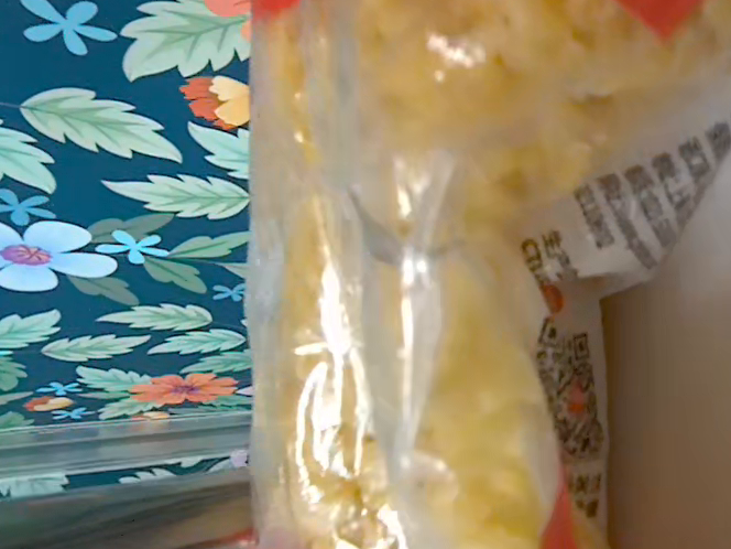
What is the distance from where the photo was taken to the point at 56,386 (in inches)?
28.74

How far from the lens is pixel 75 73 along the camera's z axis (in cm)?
39.7

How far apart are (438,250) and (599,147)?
0.022m

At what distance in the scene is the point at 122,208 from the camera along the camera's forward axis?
49.8cm

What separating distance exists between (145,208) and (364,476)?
41.1cm

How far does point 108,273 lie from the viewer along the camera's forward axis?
0.563 meters

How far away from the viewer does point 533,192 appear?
0.281ft

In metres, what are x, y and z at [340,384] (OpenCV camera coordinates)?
(-0.002, 0.015, 0.115)

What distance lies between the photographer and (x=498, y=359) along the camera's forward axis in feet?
0.272

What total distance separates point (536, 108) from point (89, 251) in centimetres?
49.2

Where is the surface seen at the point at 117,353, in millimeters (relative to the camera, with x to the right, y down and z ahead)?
(-180, 59, 680)

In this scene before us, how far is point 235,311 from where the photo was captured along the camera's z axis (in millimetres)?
628

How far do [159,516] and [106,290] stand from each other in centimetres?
38.8

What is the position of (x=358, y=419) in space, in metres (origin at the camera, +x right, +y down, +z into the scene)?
(0.000, 0.019, 0.111)

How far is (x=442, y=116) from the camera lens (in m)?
0.083

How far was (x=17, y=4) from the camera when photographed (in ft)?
1.189

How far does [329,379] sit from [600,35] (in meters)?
0.064
